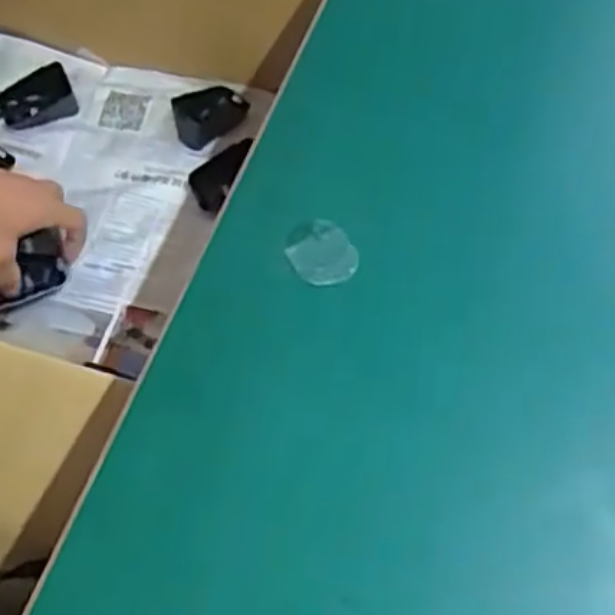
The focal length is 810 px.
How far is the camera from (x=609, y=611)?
30.0cm

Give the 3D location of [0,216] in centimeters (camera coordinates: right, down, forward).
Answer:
(-21.8, -6.7, 57.6)

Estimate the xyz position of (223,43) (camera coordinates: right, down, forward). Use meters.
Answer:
(-0.074, -0.233, 0.699)

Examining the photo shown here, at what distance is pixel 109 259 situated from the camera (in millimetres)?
687

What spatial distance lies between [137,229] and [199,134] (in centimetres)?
11.3

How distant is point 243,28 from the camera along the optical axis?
677mm

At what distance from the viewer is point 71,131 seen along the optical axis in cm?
75.9

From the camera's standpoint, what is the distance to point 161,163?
2.398 feet

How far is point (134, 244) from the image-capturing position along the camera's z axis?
0.69 m

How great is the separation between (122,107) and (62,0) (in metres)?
0.11

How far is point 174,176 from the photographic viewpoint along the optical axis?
2.364ft

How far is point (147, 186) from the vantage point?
0.72m

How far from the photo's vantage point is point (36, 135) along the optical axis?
753 millimetres

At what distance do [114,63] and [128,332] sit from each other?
28.7cm

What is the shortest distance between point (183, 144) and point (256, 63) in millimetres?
100

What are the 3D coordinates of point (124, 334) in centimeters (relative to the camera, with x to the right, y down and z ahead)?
(-14.6, 1.9, 65.2)
